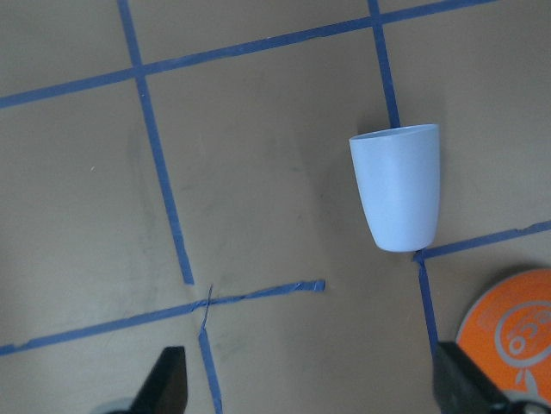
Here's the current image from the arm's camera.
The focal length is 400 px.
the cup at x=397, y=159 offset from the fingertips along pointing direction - 7.2in
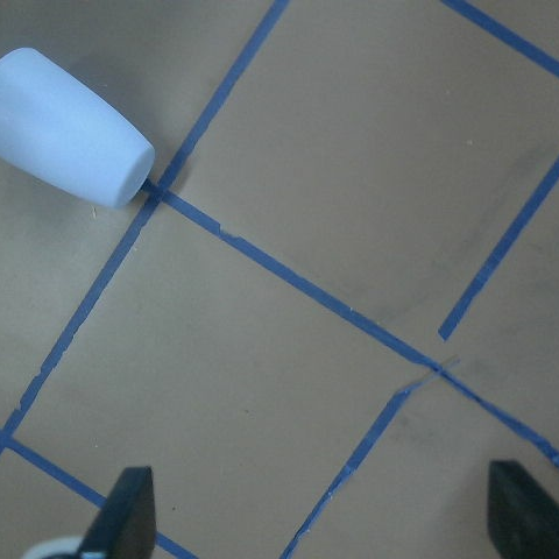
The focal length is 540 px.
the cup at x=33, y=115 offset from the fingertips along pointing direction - 7.9in
